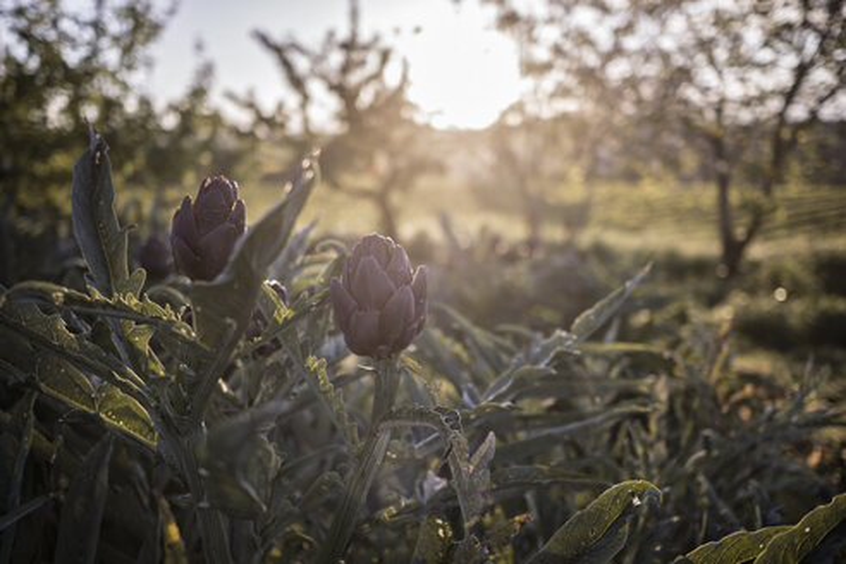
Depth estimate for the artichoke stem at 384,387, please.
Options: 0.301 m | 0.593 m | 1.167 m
0.593 m
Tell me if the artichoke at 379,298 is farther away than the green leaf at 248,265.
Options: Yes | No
Yes
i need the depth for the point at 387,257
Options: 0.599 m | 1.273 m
0.599 m
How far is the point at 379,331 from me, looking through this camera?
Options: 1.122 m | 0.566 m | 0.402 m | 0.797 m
0.566 m
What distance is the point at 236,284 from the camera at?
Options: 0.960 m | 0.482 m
0.482 m
